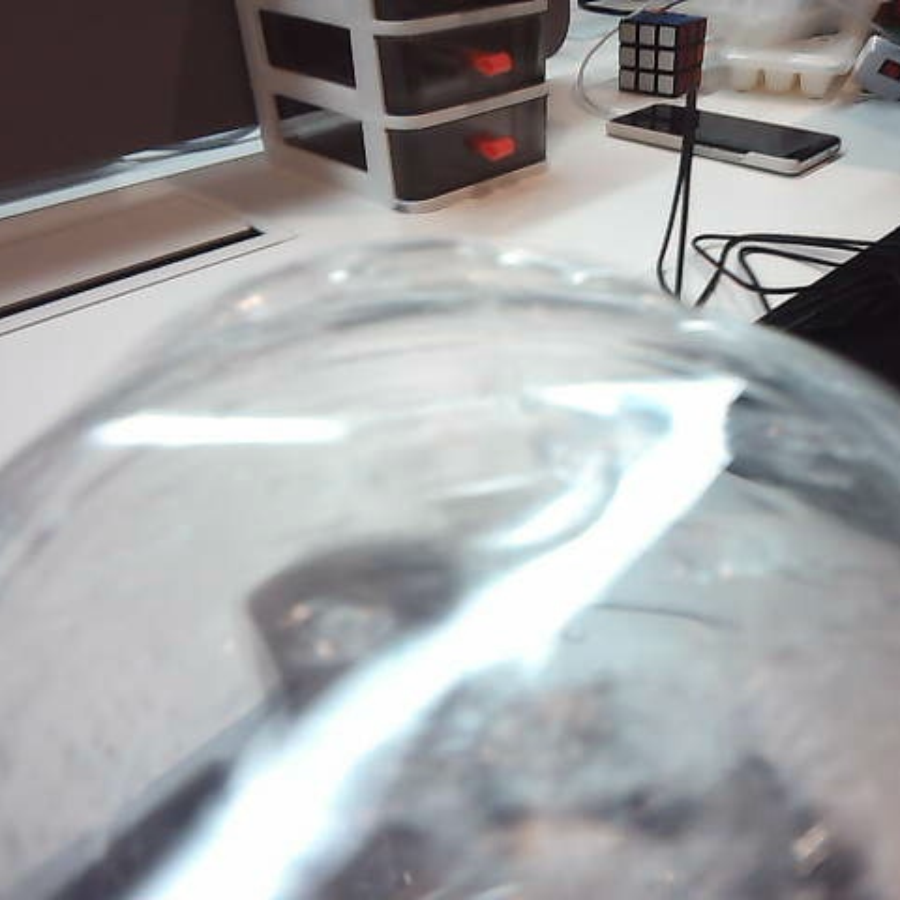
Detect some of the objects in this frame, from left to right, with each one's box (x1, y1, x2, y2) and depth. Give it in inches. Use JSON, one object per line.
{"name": "plastic drawer unit", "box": [238, 0, 548, 212], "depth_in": 19.4}
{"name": "smartphone", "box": [606, 103, 840, 174], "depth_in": 24.0}
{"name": "rubik's cube", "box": [619, 11, 707, 98], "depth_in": 29.0}
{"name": "black cable", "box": [692, 234, 872, 311], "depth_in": 19.1}
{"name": "white egg carton", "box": [724, 30, 864, 98], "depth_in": 28.7}
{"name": "black cable", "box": [789, 270, 891, 330], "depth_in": 17.0}

